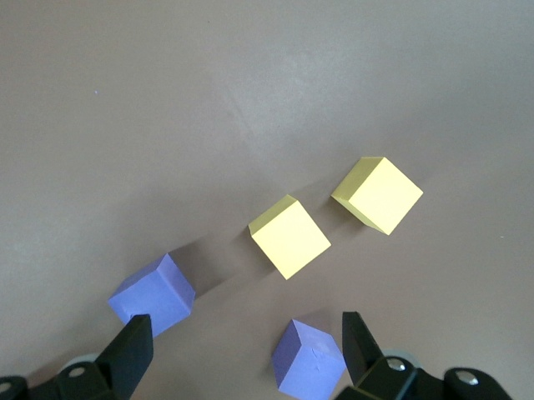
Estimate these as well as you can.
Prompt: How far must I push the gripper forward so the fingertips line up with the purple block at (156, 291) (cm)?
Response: 16.0cm from the fingertips.

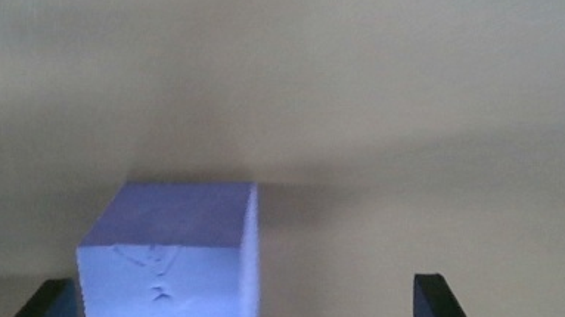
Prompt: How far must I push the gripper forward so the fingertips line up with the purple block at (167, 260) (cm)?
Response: 3.7cm from the fingertips.

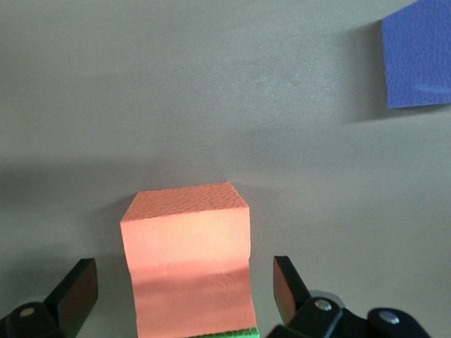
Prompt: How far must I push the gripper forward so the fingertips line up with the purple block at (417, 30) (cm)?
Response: 2.0cm from the fingertips.

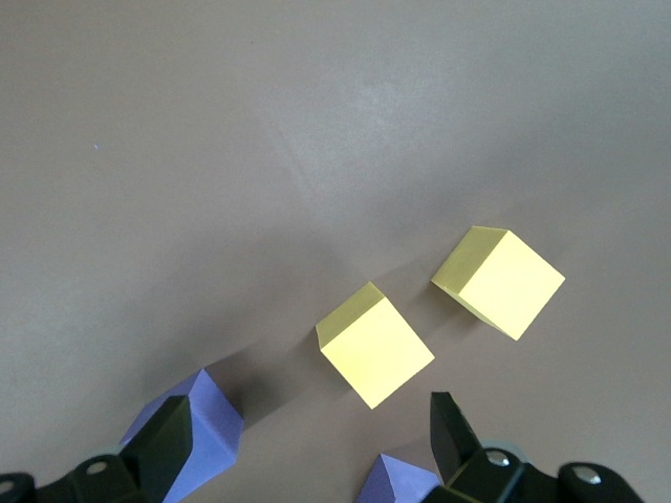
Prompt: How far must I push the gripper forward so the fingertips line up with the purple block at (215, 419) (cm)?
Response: 13.3cm from the fingertips.

